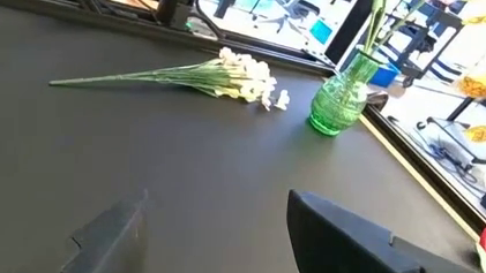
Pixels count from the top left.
The vase at column 339, row 100 less wide than 30 millimeters?
Answer:
No.
Could you tell me how long the vase at column 339, row 100 is in the real world?
Answer:
About 133 millimeters.
